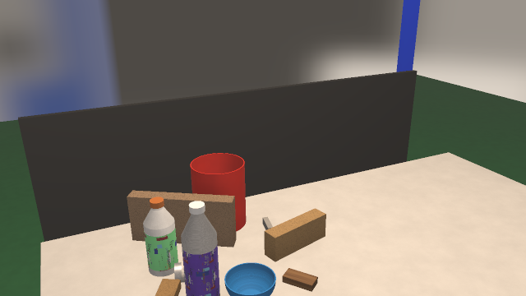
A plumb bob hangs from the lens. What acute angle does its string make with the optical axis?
about 69 degrees
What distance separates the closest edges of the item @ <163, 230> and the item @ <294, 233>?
about 202 mm
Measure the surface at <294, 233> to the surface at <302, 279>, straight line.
about 131 mm
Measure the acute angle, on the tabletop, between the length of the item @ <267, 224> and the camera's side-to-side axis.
about 75 degrees
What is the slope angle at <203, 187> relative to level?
about 90 degrees
